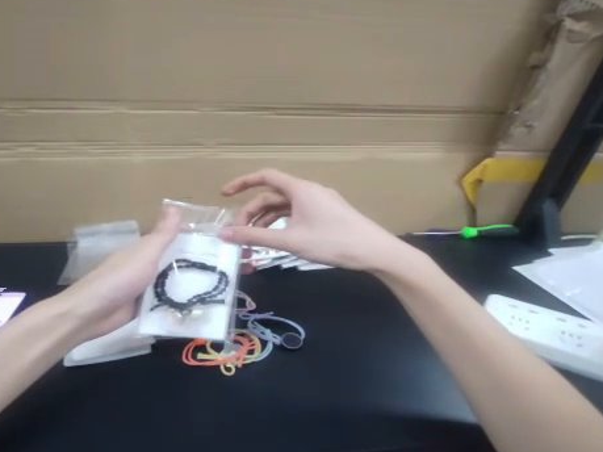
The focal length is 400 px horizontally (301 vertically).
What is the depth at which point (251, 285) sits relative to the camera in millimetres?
475

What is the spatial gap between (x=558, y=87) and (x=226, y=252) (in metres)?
0.527

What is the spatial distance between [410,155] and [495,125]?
137 millimetres

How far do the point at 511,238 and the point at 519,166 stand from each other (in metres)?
0.150

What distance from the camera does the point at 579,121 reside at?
601 millimetres

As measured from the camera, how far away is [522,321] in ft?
1.353

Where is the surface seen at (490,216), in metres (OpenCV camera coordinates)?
(0.294, -0.019, 0.680)

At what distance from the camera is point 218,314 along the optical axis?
30.7 cm

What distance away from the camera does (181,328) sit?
300 millimetres

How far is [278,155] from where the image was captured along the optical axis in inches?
21.39

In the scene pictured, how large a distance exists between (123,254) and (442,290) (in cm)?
22.5

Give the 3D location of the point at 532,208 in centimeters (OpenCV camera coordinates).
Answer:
(35.4, -3.5, 67.5)

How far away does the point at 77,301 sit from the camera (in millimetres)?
257

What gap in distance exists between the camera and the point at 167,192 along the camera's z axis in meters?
0.510

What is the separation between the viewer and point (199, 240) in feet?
1.045

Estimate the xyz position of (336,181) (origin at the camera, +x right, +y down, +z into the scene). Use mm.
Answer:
(46, -82, 583)
